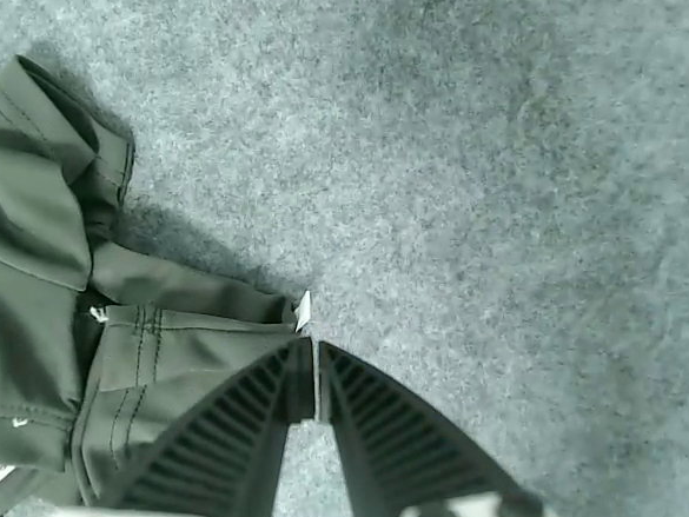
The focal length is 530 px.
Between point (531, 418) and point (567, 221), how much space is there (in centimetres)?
8.9

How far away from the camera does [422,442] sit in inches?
3.71

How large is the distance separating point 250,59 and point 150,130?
0.166 ft

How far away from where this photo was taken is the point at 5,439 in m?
0.197

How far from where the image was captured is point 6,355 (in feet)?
0.657

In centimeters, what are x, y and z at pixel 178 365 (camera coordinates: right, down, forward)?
(-6.2, 4.0, 19.8)

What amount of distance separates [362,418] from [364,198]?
0.431 feet

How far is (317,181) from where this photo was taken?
22.1 centimetres

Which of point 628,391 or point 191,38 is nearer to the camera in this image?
point 191,38

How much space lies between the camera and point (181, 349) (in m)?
0.197

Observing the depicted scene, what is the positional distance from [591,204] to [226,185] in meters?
0.150

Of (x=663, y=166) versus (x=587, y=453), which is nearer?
(x=663, y=166)

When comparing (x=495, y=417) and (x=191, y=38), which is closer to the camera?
(x=191, y=38)

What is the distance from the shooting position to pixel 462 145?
0.704 ft

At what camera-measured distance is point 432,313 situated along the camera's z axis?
23.0cm

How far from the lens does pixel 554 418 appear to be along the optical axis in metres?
0.238

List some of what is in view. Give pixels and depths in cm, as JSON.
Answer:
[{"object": "small white tag", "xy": [302, 312], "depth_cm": 23.3}, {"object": "dark green shirt", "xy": [40, 310], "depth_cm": 20.5}]

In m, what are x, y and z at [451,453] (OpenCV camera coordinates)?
(0.018, 0.033, 0.091)
